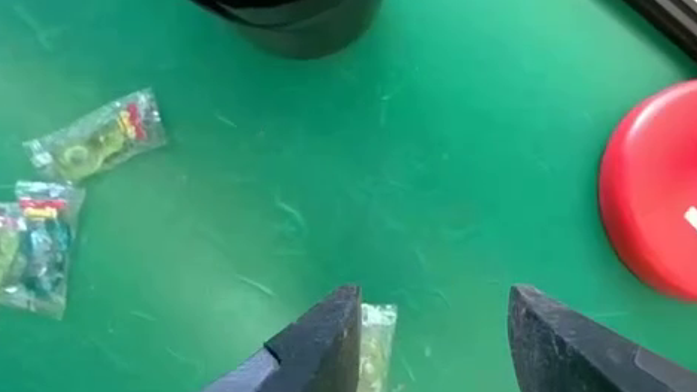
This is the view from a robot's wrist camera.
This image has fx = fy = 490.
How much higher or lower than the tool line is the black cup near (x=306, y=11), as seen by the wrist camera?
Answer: Up: 71 mm.
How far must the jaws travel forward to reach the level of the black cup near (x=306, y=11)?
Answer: Roughly 142 mm.
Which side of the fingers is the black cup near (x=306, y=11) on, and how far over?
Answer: Left: 54 mm.
